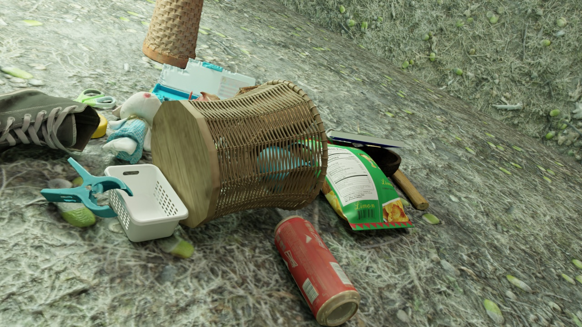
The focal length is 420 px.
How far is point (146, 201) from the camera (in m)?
0.578
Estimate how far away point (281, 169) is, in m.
0.771
